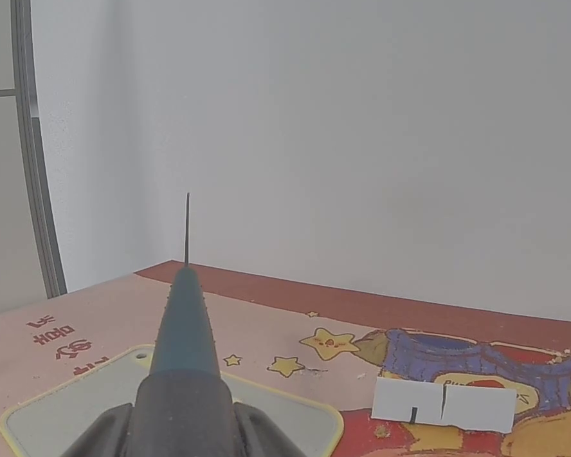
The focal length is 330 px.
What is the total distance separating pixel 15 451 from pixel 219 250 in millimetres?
544

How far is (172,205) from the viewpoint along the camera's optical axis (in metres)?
0.752

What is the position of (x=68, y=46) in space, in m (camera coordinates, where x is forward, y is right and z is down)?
(0.905, -0.712, -0.657)

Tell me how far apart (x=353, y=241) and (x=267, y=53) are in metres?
0.346

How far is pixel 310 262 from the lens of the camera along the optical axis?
588 millimetres

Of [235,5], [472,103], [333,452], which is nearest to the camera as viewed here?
[333,452]

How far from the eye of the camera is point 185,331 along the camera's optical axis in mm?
97

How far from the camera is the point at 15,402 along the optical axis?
0.235 metres

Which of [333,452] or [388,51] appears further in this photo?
[388,51]

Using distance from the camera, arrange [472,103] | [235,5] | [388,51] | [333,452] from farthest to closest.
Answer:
[235,5]
[388,51]
[472,103]
[333,452]

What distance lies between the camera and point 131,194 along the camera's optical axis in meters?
0.836

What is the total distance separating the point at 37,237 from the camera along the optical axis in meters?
0.510

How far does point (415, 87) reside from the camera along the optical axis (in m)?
0.448

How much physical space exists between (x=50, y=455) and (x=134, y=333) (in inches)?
9.02

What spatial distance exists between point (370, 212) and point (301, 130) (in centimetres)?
17.2

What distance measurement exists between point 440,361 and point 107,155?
0.935 m

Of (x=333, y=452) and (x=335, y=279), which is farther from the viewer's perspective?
(x=335, y=279)

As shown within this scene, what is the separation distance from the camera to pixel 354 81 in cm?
48.8

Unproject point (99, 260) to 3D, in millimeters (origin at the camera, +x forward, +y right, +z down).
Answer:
(1012, -628, 110)

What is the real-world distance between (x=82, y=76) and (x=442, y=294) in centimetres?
111.9

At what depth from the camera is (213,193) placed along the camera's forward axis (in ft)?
2.222

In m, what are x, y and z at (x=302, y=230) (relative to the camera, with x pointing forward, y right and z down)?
(0.585, 0.030, 0.004)

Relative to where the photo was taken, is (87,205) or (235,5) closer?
(235,5)
